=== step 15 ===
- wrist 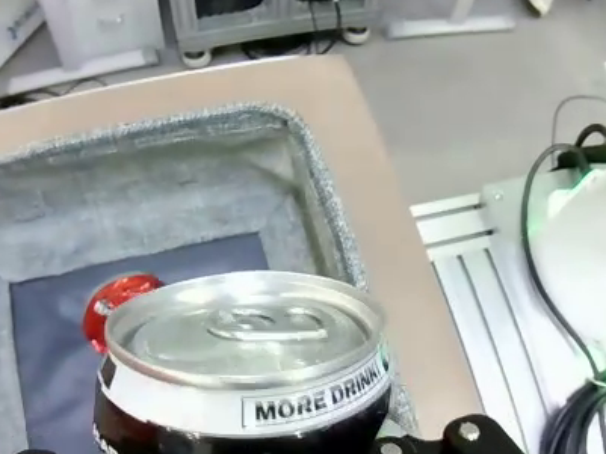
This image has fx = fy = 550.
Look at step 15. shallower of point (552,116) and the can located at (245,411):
the can located at (245,411)
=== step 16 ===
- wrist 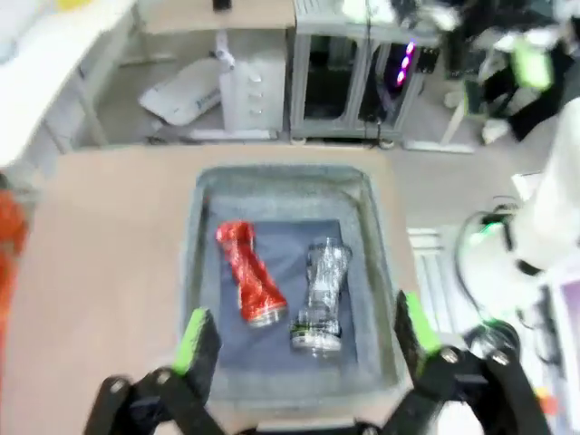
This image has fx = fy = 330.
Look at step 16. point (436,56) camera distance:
123 cm
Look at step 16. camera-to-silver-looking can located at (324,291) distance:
37 cm
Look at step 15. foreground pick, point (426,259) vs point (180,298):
point (180,298)
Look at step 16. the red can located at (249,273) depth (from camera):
36 cm
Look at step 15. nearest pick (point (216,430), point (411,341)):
point (216,430)
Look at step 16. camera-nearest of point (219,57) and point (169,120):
point (219,57)
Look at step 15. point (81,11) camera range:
130 cm
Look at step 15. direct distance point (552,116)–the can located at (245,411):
173 cm
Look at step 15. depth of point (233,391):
10 cm
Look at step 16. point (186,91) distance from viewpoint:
183 cm
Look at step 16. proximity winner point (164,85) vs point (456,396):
point (456,396)
